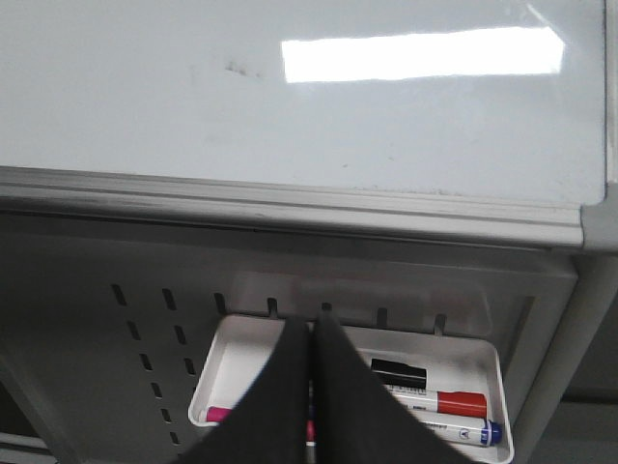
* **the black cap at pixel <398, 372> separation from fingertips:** 24 cm
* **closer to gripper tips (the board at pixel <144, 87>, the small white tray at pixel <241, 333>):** The board
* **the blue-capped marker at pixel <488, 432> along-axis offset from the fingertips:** 14 cm
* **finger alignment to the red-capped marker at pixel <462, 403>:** 10 cm to the right / 15 cm down
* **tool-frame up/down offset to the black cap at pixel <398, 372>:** 14 cm down
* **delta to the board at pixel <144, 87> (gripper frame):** 9 cm to the left / 5 cm up / 16 cm forward
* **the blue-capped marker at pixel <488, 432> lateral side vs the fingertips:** Right
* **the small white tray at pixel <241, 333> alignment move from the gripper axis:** 5 cm to the left / 13 cm down
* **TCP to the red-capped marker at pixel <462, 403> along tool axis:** 15 cm
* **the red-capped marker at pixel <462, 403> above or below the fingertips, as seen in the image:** Below
